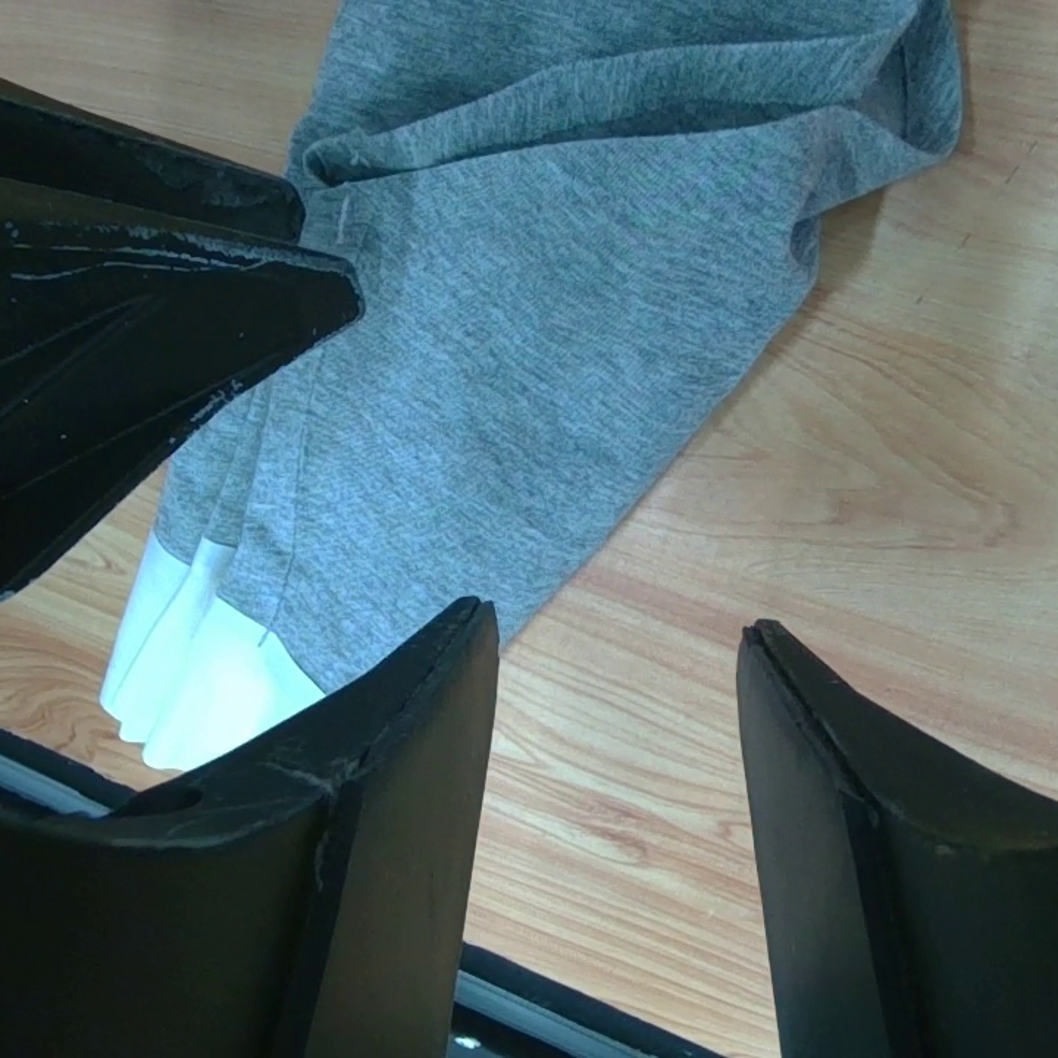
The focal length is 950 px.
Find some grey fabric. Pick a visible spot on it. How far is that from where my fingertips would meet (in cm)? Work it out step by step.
Where the fingertips would meet: pixel (612, 635), depth ~ 14.9 cm
Grey fabric: pixel (573, 159), depth ~ 14.1 cm
Ahead = object depth - fingertip depth = 14.1 - 14.9 = -0.8 cm
Right of the fingertips ~ -0.6 cm
Down from the fingertips ~ -7.2 cm
Straight-line distance = sqrt(ahead**2 + right**2 + down**2) = sqrt((-0.8)**2 + (-0.6)**2 + (-7.2)**2) = 7.3 cm
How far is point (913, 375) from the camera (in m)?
0.169
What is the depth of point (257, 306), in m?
0.146
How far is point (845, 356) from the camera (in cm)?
17.1
